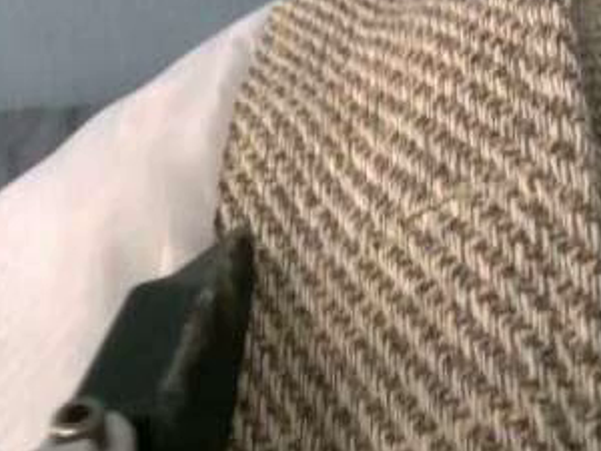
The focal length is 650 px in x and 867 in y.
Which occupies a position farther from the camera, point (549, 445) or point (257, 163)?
point (257, 163)

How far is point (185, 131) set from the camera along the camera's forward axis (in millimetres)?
147

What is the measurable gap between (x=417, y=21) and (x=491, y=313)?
0.183ft

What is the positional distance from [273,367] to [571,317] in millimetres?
54

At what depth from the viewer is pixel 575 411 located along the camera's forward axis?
100 millimetres

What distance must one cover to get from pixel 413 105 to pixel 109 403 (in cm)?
7.4

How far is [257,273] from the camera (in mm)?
130

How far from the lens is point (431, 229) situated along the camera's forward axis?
0.12m

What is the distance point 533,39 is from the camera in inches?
4.89

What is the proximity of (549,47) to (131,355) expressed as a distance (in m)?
0.09

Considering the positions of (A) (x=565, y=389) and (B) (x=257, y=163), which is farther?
(B) (x=257, y=163)

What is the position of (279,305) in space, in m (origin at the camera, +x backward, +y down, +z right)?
(-0.126, 0.012, -0.004)

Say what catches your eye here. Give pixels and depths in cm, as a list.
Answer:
- garment [461,99]: 12.7 cm

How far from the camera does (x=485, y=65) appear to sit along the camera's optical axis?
0.13 metres

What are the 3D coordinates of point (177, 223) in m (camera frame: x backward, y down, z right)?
(-0.137, 0.000, -0.025)

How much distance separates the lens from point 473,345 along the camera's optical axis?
109 mm

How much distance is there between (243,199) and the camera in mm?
137
